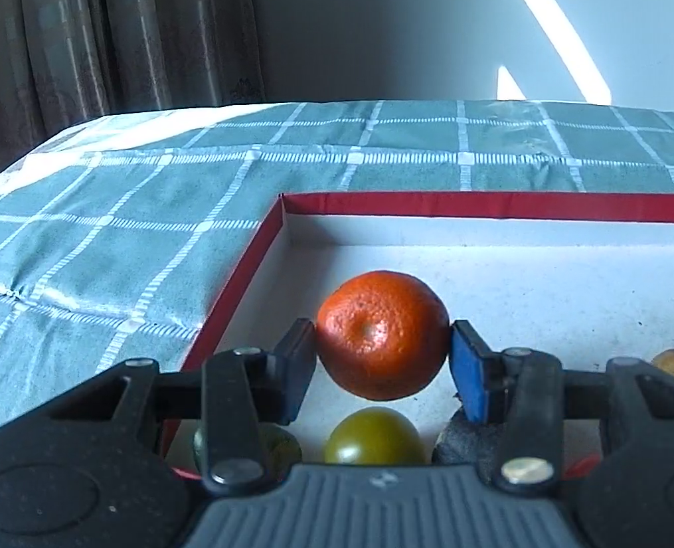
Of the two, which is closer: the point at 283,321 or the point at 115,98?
the point at 283,321

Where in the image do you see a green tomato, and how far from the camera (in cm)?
(376, 437), 15.8 cm

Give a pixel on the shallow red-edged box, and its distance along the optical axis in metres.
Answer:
(465, 204), 0.277 metres

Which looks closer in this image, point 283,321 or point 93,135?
point 283,321

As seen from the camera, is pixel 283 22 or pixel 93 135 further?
pixel 283 22

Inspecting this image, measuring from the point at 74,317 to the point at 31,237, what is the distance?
0.129 metres

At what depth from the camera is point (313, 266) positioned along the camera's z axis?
0.287 metres

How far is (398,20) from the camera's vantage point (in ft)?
3.272

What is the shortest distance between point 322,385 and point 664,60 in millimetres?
978

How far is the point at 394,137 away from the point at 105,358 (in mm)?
317

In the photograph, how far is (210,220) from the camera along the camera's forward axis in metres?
0.343

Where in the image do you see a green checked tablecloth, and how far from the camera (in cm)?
(66, 254), 32.6 cm

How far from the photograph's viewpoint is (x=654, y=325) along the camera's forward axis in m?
0.215

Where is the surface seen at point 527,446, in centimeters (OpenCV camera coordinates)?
(2.8, 2.7, 6.7)

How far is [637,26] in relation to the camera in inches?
29.79

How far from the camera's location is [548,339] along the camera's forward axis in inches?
8.70

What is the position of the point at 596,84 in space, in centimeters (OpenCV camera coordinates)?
(54.0, -38.7, 87.4)

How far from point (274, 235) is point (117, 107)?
79.0 cm

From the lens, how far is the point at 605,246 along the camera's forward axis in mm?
268

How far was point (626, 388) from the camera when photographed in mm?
79
